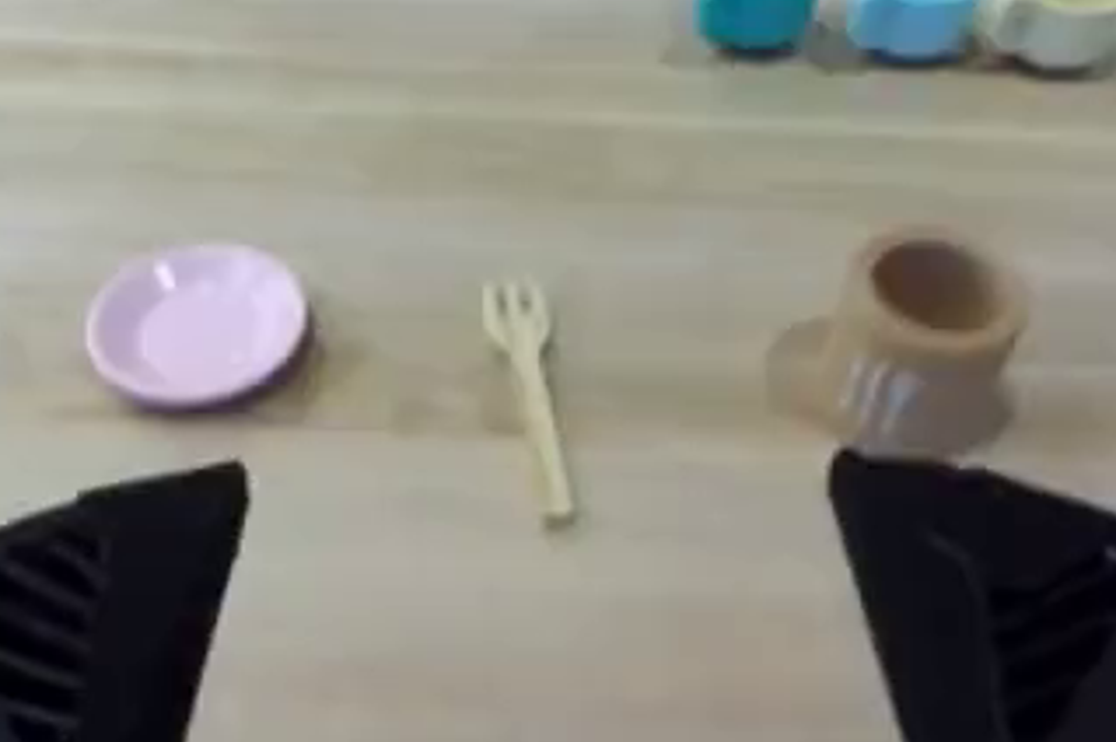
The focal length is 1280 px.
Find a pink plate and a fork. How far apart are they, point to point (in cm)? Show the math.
Pink plate: at (197, 327), depth ~ 47.4 cm
Fork: at (516, 306), depth ~ 49.0 cm
Offset in the image plane ~ 11.8 cm
Depth offset = 49.0 - 47.4 = 1.6 cm
Distance = sqrt(offset in the image plane**2 + depth offset**2) = sqrt(11.8**2 + 1.6**2) = 11.9 cm
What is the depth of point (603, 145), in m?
0.56
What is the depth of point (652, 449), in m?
0.45
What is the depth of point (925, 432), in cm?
43.2
